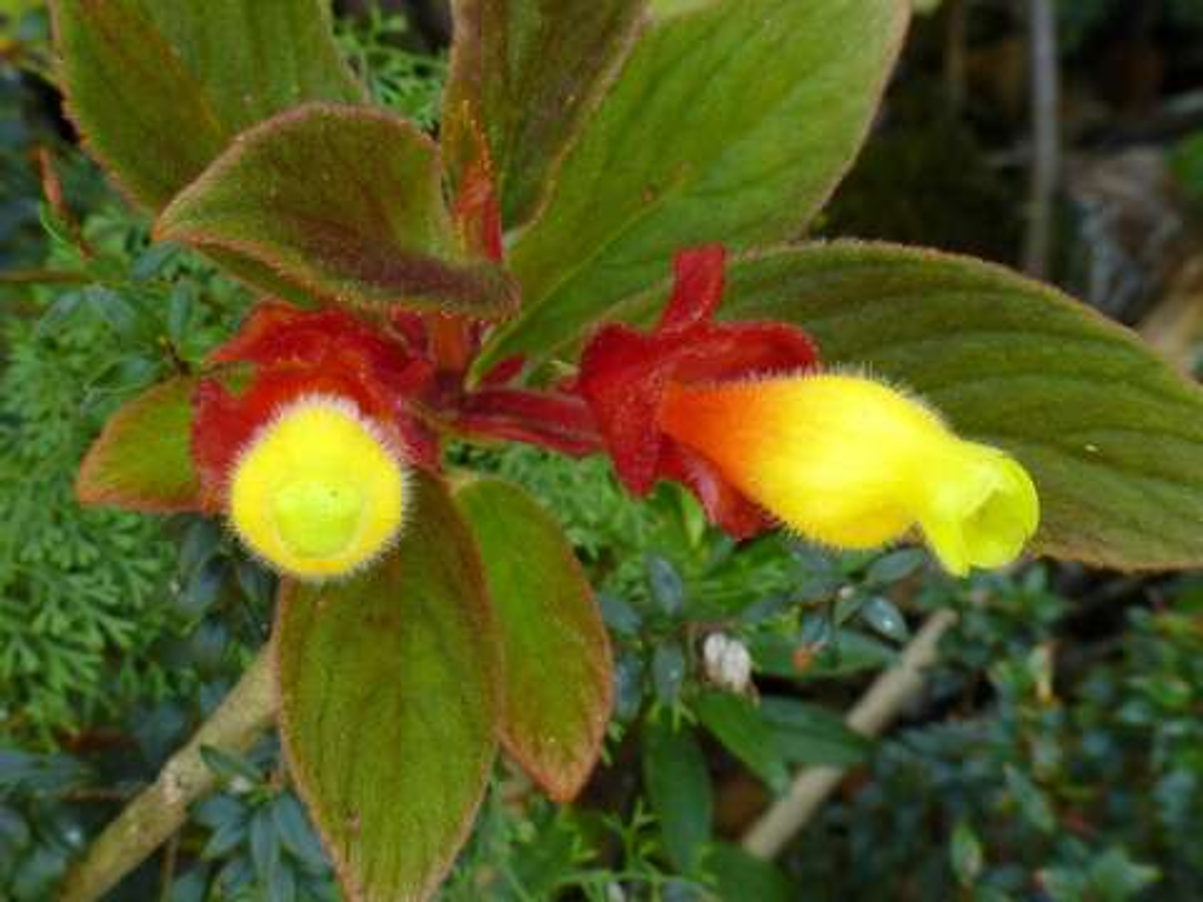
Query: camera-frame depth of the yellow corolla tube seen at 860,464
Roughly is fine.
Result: 8 inches, roughly.
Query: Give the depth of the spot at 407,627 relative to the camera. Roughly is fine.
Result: Looks like 9 inches.
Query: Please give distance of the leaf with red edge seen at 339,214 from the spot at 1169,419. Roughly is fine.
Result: They're about 3 inches apart.
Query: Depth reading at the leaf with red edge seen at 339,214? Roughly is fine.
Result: The depth is 9 inches.
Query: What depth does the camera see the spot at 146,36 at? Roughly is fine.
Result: Looks like 9 inches.
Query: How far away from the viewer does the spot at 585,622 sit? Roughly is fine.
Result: Depth: 10 inches.
